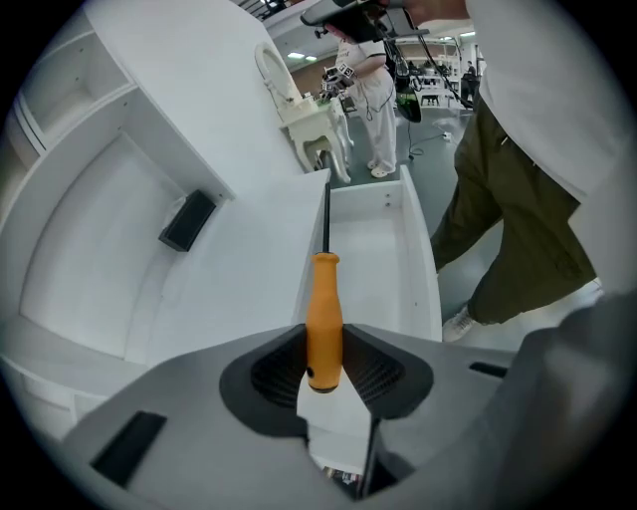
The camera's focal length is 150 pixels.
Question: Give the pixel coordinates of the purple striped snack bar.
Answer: No purple striped snack bar in this image

Question: Who's farther from the camera here, the screwdriver or the surface at (423, 282)?
Answer: surface at (423, 282)

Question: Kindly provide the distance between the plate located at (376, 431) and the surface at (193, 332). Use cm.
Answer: Can't see any plate

